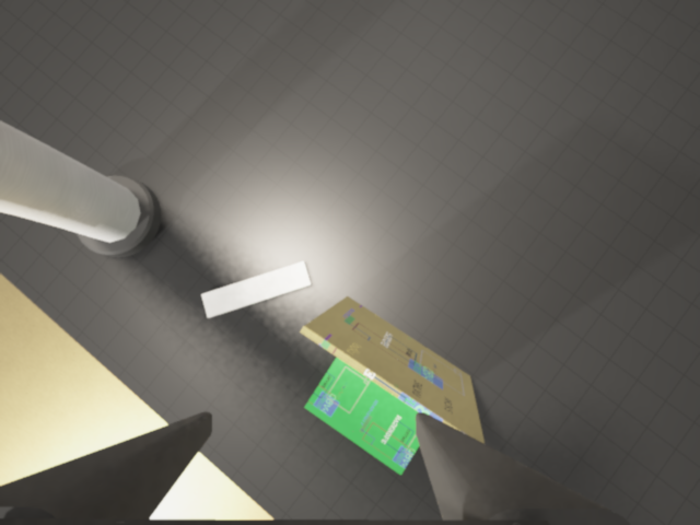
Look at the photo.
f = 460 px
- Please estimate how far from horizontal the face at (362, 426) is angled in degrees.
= 0
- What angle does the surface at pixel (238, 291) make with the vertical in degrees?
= 90
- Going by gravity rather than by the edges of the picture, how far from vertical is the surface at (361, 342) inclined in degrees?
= 14
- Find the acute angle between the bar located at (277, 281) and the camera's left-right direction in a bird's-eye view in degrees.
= 18
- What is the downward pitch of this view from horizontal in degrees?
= 81
